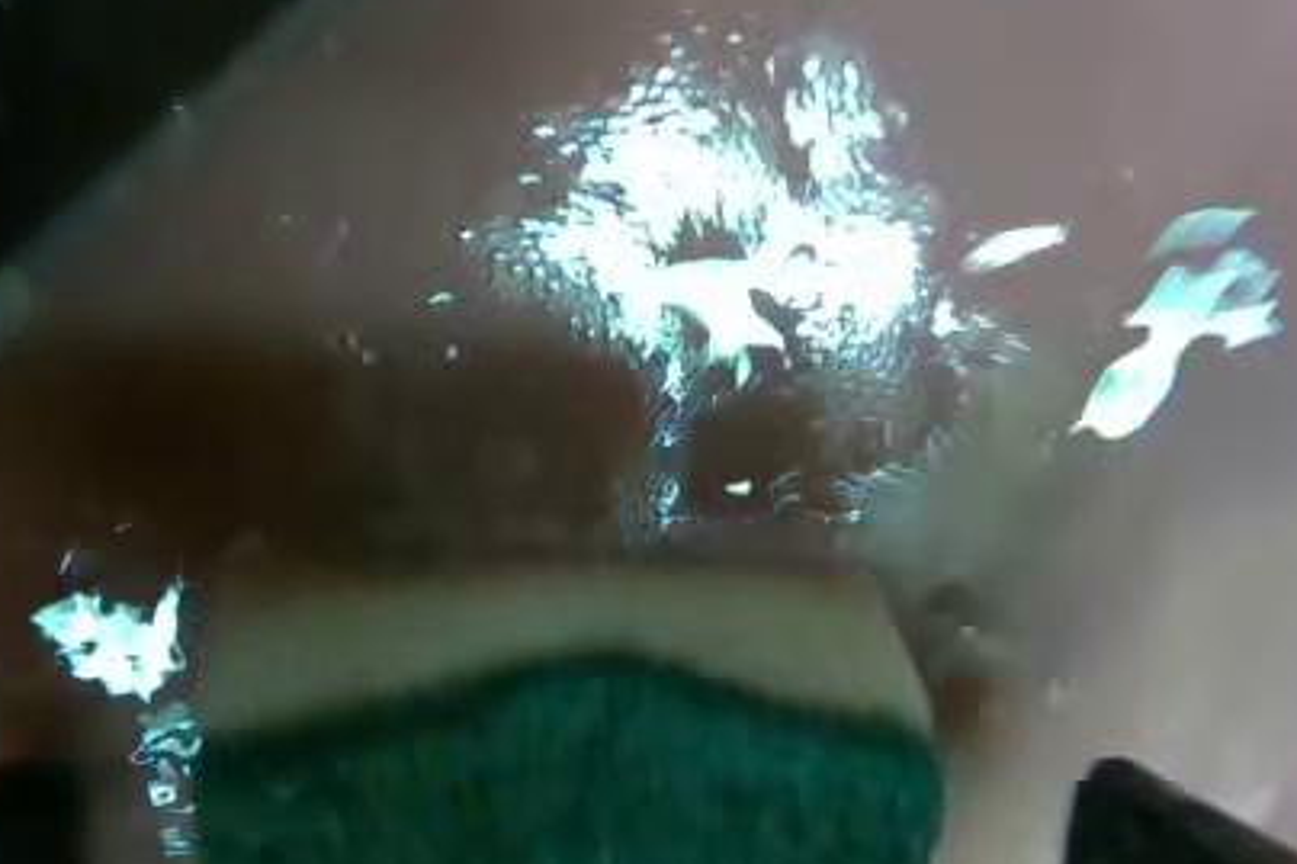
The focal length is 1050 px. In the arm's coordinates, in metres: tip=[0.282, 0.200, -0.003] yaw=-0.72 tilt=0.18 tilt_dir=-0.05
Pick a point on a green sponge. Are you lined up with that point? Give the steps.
Green sponge: at (579, 833)
Where the gripper would land: (561, 805)
Offset right in the picture ≈ -0.001 m
Offset up in the picture ≈ 0.012 m, after correcting for the viewing angle (in raw pixels, the point is below the landing spot)
Picture right, in the arm's axes = (cos(yaw), sin(yaw)) = (cos(-0.72), sin(-0.72)) = (0.752, -0.659)
Picture up, in the arm's axes = (-sin(yaw), cos(yaw)) = (0.659, 0.752)
Move = offset right × picture right + offset up × picture up = -0.001 × (0.752, -0.659) + 0.012 × (0.659, 0.752) = (0.007, 0.010) m
Target = tip + move = (0.282, 0.200) + (0.007, 0.010) = (0.289, 0.210) m
Distance to move = √(0.007² + 0.010²) = 0.012 m
Lined up (within 0.02 m)? 0.012 < 0.02, so yes
